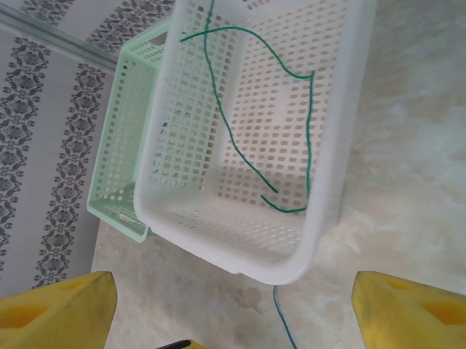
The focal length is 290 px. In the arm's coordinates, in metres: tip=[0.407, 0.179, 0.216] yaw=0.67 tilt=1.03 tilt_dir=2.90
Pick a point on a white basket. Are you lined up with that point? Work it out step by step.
White basket: pixel (198, 194)
Going straight down, the gripper lands at: (413, 271)
Error right in the image ≈ -0.240 m
Error up in the image ≈ 0.101 m
Image right, in the arm's axes = (cos(yaw), sin(yaw)) = (cos(0.67), sin(0.67)) = (0.784, 0.621)
Image up, in the arm's axes = (-sin(yaw), cos(yaw)) = (-0.621, 0.784)
Move = error right × image right + error up × image up = -0.240 × (0.784, 0.621) + 0.101 × (-0.621, 0.784) = (-0.251, -0.070) m
Goal = tip + move = (0.407, 0.179) + (-0.251, -0.070) = (0.156, 0.109) m
Length of the move = √((-0.251)² + (-0.070)²) = 0.261 m
Lined up (within 0.02 m)? 0.261 ≥ 0.02, so no
